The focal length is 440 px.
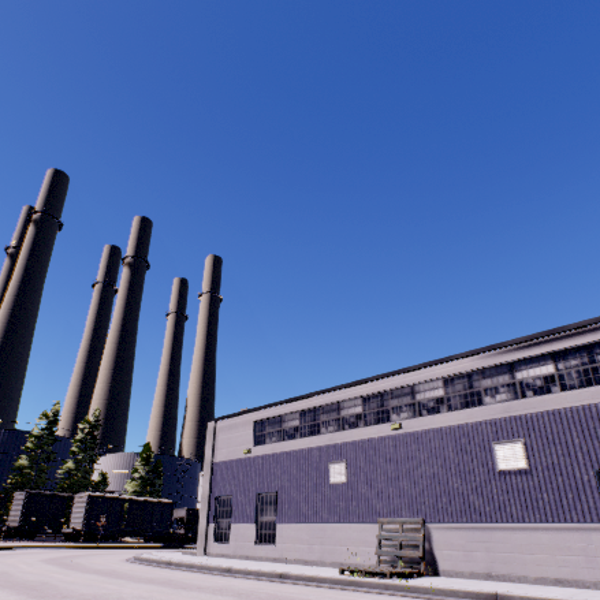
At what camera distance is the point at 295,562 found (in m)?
18.7

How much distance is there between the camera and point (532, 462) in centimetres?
1440

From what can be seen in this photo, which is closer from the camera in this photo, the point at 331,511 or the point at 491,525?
the point at 491,525

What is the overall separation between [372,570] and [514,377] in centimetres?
835

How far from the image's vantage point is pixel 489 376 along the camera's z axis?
16.6 metres

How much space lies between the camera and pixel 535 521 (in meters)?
13.6

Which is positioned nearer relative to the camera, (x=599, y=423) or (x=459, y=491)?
(x=599, y=423)

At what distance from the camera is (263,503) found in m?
21.5

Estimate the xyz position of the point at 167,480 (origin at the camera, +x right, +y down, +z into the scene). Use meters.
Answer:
(-21.93, 30.18, 67.44)

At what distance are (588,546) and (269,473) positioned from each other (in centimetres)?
1375

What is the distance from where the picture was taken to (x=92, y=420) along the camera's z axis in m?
55.5

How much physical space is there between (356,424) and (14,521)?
4243 centimetres

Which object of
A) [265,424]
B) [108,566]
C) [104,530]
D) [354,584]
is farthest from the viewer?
[104,530]

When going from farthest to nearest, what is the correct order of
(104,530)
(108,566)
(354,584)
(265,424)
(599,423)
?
1. (104,530)
2. (265,424)
3. (108,566)
4. (599,423)
5. (354,584)

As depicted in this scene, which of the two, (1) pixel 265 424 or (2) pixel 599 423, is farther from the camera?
(1) pixel 265 424

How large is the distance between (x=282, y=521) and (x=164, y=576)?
741 centimetres

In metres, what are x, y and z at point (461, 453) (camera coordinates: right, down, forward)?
(5.89, 5.78, 15.99)

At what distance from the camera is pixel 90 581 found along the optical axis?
11.4 m

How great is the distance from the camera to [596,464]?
524 inches

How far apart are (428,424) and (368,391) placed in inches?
130

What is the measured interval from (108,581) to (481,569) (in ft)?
39.1

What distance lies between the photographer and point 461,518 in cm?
1504

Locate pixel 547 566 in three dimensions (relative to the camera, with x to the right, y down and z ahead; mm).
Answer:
(7469, 8188, 12935)
